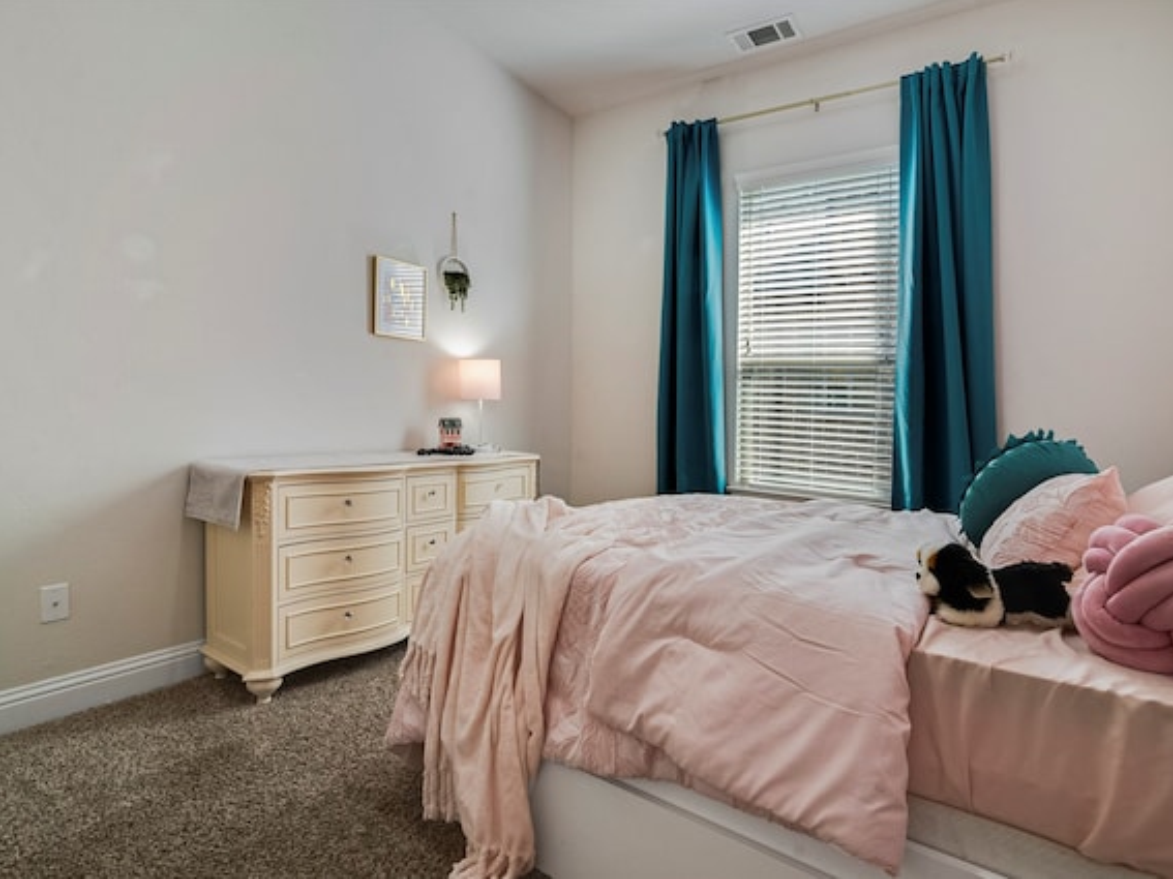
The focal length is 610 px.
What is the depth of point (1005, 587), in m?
1.091
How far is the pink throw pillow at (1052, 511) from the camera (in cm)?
128.7
